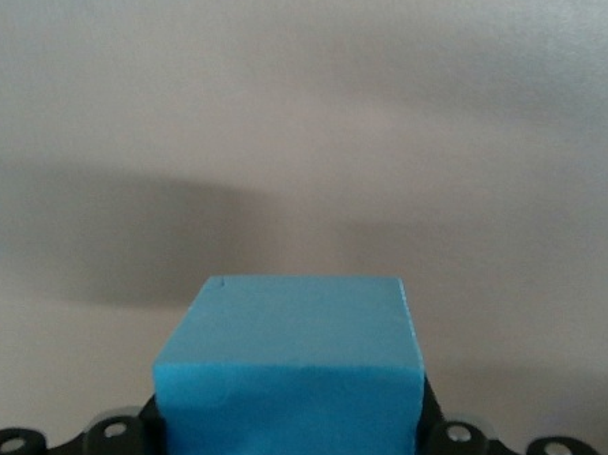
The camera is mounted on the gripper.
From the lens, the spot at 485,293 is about 27.2 centimetres away.
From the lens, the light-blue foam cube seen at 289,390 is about 11.7 centimetres away.
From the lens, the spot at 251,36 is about 21.7 centimetres away.
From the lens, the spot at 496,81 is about 22.7 centimetres away.
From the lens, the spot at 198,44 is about 21.8 centimetres away.
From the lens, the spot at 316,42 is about 21.9 centimetres away.
